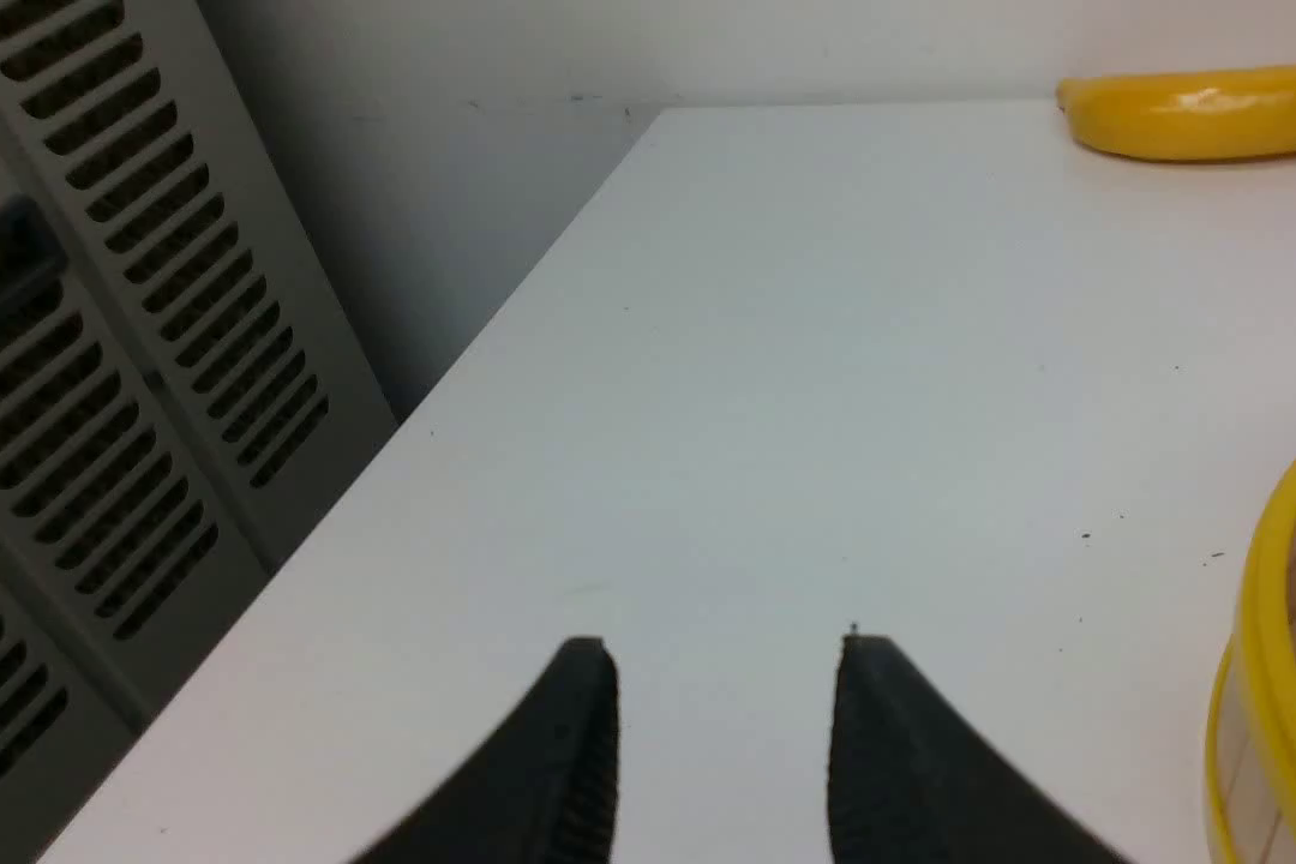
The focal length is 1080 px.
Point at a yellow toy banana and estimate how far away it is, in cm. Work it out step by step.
Position in the image: (1277, 109)
Edges: (1238, 69), (1246, 158)
Apparent span = sqrt((1246 - 1238)^2 + (158 - 69)^2) = 89 px
Physical span: about 3.6 cm
Depth = focal length * physical span / apparent span = 1080 * 3.6 / 89 = 43.7 cm
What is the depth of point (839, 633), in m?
0.311
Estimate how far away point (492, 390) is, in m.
0.435
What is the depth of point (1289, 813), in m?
0.192
